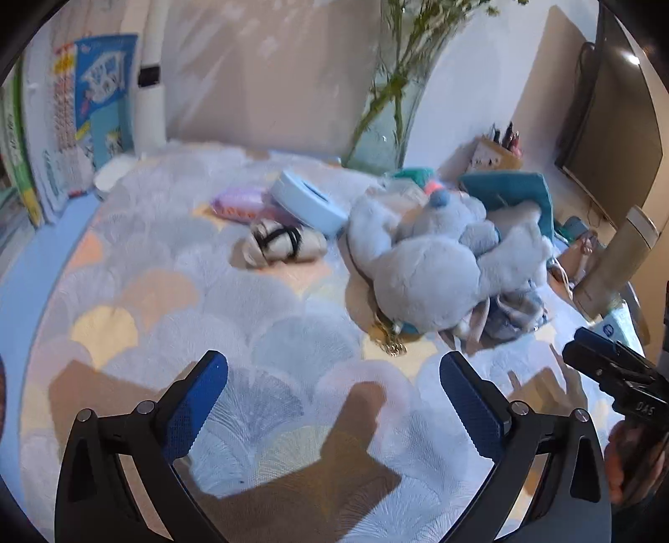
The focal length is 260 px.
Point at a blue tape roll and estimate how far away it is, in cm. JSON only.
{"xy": [305, 201], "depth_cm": 17.5}
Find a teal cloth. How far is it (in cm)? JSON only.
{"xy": [510, 188], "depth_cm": 19.1}
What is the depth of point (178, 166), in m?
0.226
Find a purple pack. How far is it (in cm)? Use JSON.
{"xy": [243, 205], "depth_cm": 19.4}
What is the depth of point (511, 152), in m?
0.331
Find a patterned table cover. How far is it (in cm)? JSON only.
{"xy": [234, 301], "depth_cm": 15.3}
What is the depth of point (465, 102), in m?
0.327
